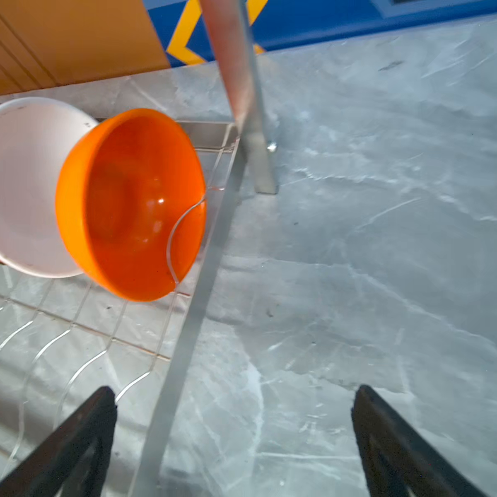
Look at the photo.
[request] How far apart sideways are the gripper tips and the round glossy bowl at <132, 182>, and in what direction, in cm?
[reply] I'd say 7.8 cm left.
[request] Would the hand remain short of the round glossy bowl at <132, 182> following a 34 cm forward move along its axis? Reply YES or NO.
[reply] NO.
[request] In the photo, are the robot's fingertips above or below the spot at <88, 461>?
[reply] The robot's fingertips appear above the spot at <88, 461> in the photo.
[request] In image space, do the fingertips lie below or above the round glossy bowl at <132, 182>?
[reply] The fingertips appear below the round glossy bowl at <132, 182> in the photo.
